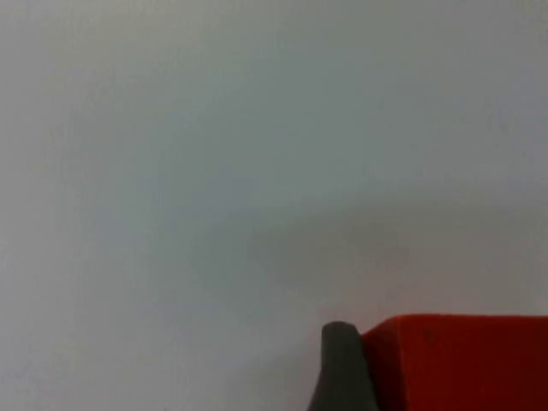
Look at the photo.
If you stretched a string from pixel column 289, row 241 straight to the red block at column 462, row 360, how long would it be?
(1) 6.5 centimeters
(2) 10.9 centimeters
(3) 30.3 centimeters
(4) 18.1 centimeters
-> 1
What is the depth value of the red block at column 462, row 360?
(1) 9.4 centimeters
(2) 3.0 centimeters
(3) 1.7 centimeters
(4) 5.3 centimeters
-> 1
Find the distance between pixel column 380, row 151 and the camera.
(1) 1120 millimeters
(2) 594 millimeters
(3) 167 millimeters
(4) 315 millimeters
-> 3
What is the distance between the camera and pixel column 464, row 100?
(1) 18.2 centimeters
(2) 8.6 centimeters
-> 1
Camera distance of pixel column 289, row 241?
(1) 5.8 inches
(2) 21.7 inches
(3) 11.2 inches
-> 1
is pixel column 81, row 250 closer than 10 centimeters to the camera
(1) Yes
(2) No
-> 2
